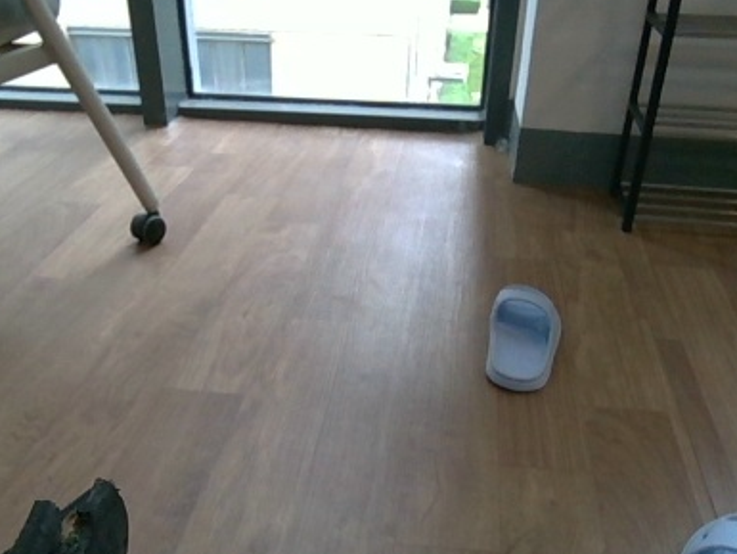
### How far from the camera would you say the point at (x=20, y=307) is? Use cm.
112.2 centimetres

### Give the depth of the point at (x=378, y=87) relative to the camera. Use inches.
79.2 inches

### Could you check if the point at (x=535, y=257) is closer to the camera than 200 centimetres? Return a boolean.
True

